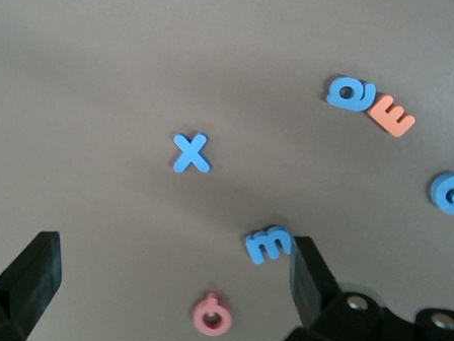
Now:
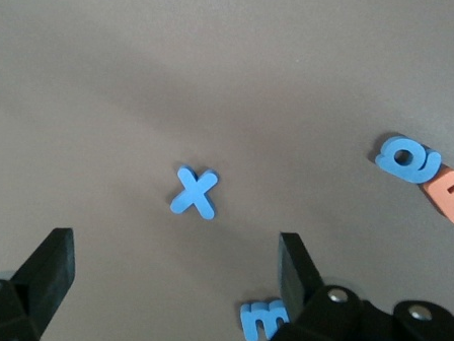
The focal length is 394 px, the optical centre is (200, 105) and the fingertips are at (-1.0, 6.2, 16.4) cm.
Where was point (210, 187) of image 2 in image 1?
[202, 146]
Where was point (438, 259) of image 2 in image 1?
[390, 167]
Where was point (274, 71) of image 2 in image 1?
[234, 45]
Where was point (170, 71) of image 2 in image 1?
[152, 60]
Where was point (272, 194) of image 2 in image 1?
[252, 142]
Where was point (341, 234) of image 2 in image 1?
[313, 163]
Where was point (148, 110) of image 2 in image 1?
[140, 94]
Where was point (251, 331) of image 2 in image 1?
[257, 254]
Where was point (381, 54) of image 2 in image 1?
[314, 15]
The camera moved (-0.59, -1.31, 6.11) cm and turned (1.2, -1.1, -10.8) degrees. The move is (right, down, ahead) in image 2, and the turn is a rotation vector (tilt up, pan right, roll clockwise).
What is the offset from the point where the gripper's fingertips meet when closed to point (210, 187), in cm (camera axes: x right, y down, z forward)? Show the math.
In image 1: (202, 146)
Lens distortion: small
Corrected for the turn = (202, 146) rotated by (-1.2, 1.1, 10.8) degrees = (201, 155)
Shift in y = 155 - 187 = -32 px
Pixels from centre = 155 - 105 = 50 px
Depth = (focal length × move down - pixels from centre × move ahead) / shift = (394 × (-1.31) - 50 × 6.11) / (-32) = (-516.14 - 305.5) / (-32) = -821.64 / (-32) = 25.7 cm
Right of the camera = (x - centre x) × depth / focal length = (210 - 200) × 25.7 / 394 = 0.7 cm
Down from the camera = (y - centre y) × depth / focal length = (187 - 105) × 25.7 / 394 = 5.3 cm
Offset = (right, down, depth) - fingertips = (0.7, 5.3, 25.7) - (-1.0, 6.2, 16.4) = (1.7, -0.9, 9.3) cm
Between the fingers? no
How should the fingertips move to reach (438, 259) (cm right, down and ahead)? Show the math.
In image 1: (390, 167)
Lens distortion: small
Corrected for the turn = (390, 167) rotated by (-1.2, 1.1, 10.8) degrees = (384, 212)
Shift in x = 384 - 438 = -54 px
Pixels from centre = 384 - 200 = 184 px
Depth = (focal length × move right - pixels from centre × move ahead) / shift = (394 × (-0.59) - 184 × 6.11) / (-54) = (-232.46 - 1124.24) / (-54) = -1356.7 / (-54) = 25.1 cm
Right of the camera ≈ 15.4 cm
Down from the camera ≈ 9.9 cm
Offset = (right, down, depth) - fingertips = (15.4, 9.9, 25.1) - (-1.0, 6.2, 16.4) = (16.4, 3.7, 8.7) cm
Between the fingers? no
